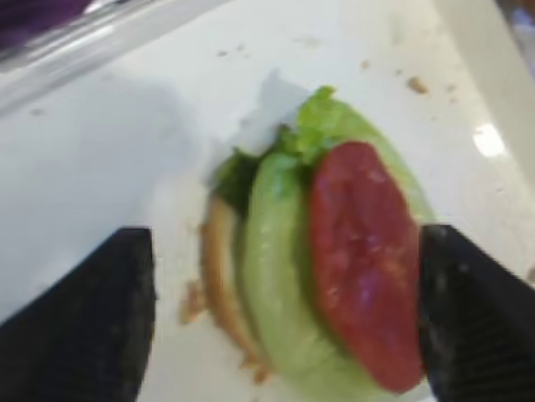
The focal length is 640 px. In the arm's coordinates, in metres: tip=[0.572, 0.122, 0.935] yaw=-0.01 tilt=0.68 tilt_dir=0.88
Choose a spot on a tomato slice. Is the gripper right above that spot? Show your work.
Tomato slice: at (365, 234)
Going straight down, the gripper lands at: (141, 244)
Error right in the image: about 0.061 m
Error up in the image: about 0.003 m
Image right, in the arm's axes = (cos(yaw), sin(yaw)) = (cos(-0.01), sin(-0.01)) = (1.000, -0.010)
Image up, in the arm's axes = (-sin(yaw), cos(yaw)) = (0.010, 1.000)
Move = error right * image right + error up * image up = 0.061 * (1.000, -0.010) + 0.003 * (0.010, 1.000) = (0.061, 0.002) m
Target = tip + move = (0.572, 0.122) + (0.061, 0.002) = (0.633, 0.124) m
Distance to move = sqrt(0.061^2 + 0.002^2) = 0.061 m
Lined up (within 0.02 m)? 0.061 >= 0.02, so no
